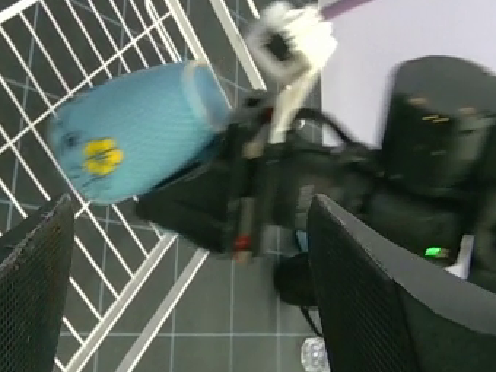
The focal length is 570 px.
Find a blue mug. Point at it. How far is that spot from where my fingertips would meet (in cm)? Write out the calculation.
Where the fingertips would meet: pixel (189, 216), depth ≈ 14.9 cm
Blue mug: pixel (121, 136), depth ≈ 35.3 cm
Forward = object depth − fingertip depth = 35.3 − 14.9 = 20.4 cm
Right of the fingertips ≈ -4.6 cm
Down from the fingertips ≈ -2.4 cm
Total distance = √(forward² + right² + down²) = √(20.4² + (-4.6)² + (-2.4)²) = 21.0 cm
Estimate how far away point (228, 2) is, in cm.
80.7
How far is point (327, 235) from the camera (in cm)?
13.1
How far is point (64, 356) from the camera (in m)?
0.509
